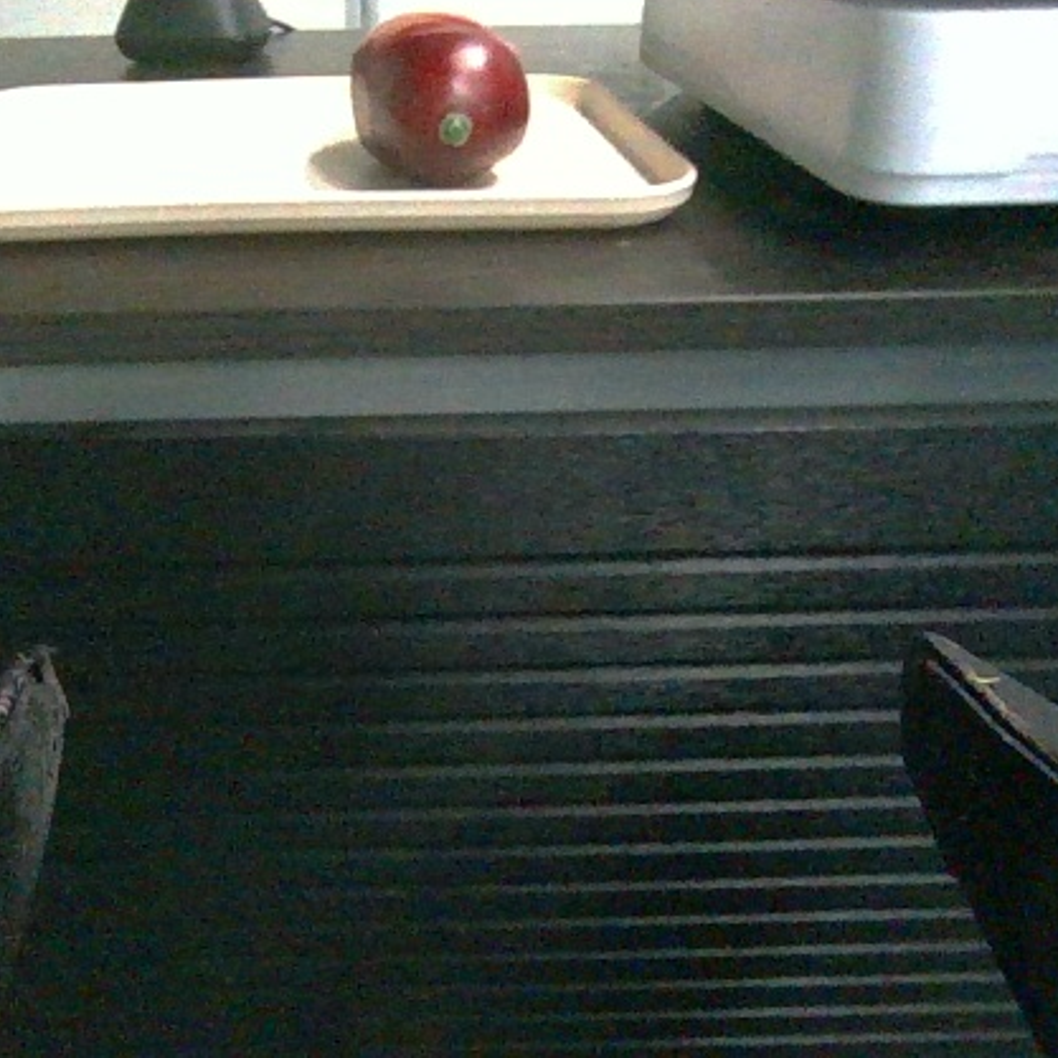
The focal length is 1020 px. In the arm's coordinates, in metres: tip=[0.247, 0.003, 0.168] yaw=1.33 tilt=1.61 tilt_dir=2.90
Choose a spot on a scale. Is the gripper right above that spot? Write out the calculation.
Scale: at (919, 54)
Spot straight below the gripper: (459, 981)
Error right in the image ≈ 0.141 m
Error up in the image ≈ 0.224 m
Image right, in the arm's axes = (cos(yaw), sin(yaw)) = (cos(1.33), sin(1.33)) = (0.238, 0.971)
Image up, in the arm's axes = (-sin(yaw), cos(yaw)) = (-0.971, 0.238)
Move = error right × image right + error up × image up = 0.141 × (0.238, 0.971) + 0.224 × (-0.971, 0.238) = (-0.184, 0.190) m
Target = tip + move = (0.247, 0.003) + (-0.184, 0.190) = (0.063, 0.193) m
Length of the move = √((-0.184)² + 0.190²) = 0.264 m
Lined up (within 0.02 m)? 0.264 ≥ 0.02, so no
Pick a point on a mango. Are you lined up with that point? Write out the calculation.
Mango: at (437, 95)
Spot straight below the gripper: (459, 981)
Error right in the image ≈ 0.011 m (measured parallel to the ground, though from here the point appears left of the landing spot)
Error up in the image ≈ 0.288 m
Image right, in the arm's axes = (cos(yaw), sin(yaw)) = (cos(1.33), sin(1.33)) = (0.238, 0.971)
Image up, in the arm's axes = (-sin(yaw), cos(yaw)) = (-0.971, 0.238)
Move = error right × image right + error up × image up = 0.011 × (0.238, 0.971) + 0.288 × (-0.971, 0.238) = (-0.277, 0.079) m
Target = tip + move = (0.247, 0.003) + (-0.277, 0.079) = (-0.030, 0.082) m
Length of the move = √((-0.277)² + 0.079²) = 0.288 m
Lined up (within 0.02 m)? 0.288 ≥ 0.02, so no
